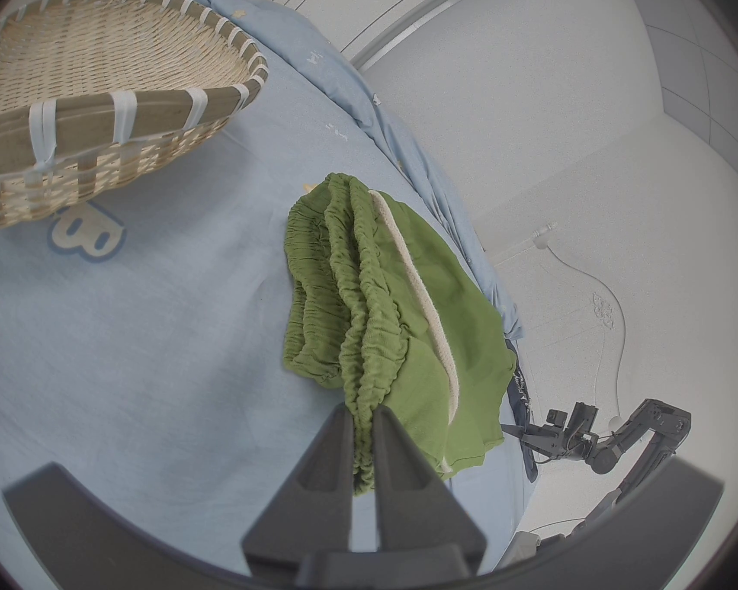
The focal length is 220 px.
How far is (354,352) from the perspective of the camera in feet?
0.310

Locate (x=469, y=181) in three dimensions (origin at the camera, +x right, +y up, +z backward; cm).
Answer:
(82.9, 91.7, -162.1)

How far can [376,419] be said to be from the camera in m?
0.079

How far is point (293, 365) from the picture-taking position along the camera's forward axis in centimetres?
12.3

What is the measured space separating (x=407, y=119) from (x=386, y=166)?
1173mm

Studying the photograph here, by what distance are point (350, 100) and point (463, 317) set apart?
1.947 ft

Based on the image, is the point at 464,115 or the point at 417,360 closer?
the point at 417,360

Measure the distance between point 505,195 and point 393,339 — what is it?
219.7cm

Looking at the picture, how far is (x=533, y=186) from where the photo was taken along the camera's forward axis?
159.0cm

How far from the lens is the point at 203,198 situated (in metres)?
0.118

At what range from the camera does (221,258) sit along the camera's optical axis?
117mm

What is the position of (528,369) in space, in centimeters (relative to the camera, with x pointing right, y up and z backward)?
(90.6, -42.2, -108.8)

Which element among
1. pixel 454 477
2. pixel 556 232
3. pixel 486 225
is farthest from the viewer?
pixel 486 225

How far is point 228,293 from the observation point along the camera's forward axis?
0.374 ft

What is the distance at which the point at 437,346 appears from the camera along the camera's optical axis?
11.9 centimetres

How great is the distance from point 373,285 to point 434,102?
1.717 m

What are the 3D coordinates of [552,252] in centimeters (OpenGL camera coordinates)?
(122.6, 27.4, -124.0)

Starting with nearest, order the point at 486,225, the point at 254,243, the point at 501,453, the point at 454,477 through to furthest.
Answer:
1. the point at 254,243
2. the point at 454,477
3. the point at 501,453
4. the point at 486,225

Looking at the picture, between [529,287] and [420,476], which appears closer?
[420,476]

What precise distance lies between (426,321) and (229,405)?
0.111m

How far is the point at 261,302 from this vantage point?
129mm

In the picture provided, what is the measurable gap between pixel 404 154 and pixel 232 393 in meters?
0.677

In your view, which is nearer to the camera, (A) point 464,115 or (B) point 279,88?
(B) point 279,88
